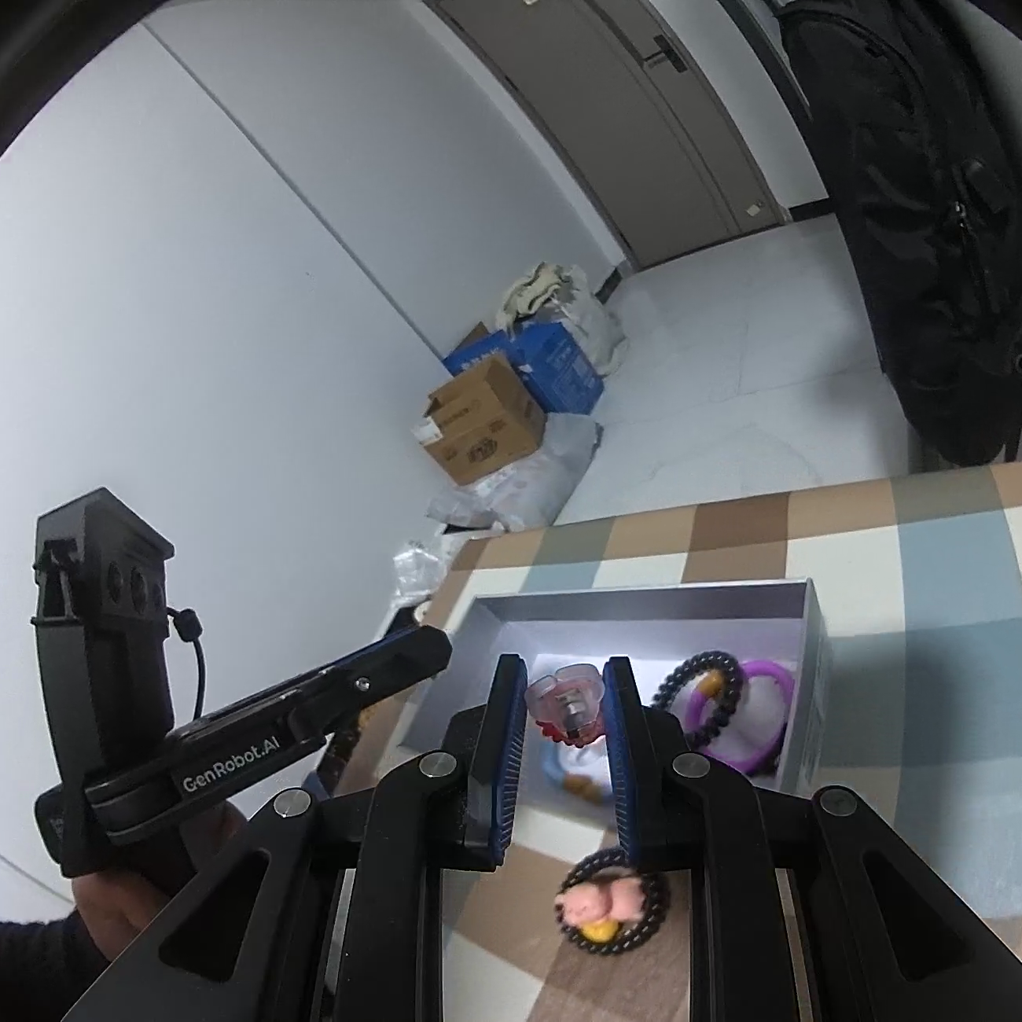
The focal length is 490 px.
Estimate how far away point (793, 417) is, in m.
0.939
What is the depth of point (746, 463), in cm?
93.4
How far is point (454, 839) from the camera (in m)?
0.065
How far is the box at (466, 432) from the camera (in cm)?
122.9
